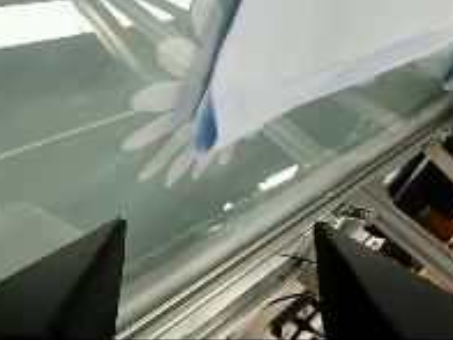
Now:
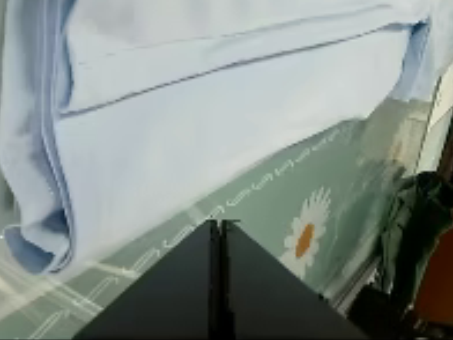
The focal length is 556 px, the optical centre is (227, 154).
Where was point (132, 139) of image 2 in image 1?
out of view
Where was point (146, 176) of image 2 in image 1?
out of view
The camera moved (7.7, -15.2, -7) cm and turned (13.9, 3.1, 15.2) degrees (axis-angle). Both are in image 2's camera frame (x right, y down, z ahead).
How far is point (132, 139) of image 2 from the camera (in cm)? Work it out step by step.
Same point in image 1: out of view, so can't triangulate
Depth by eye ≈ 27.7 cm
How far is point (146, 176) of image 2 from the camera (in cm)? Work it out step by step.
Same point in image 1: out of view, so can't triangulate
Depth by eye ≈ 29.7 cm
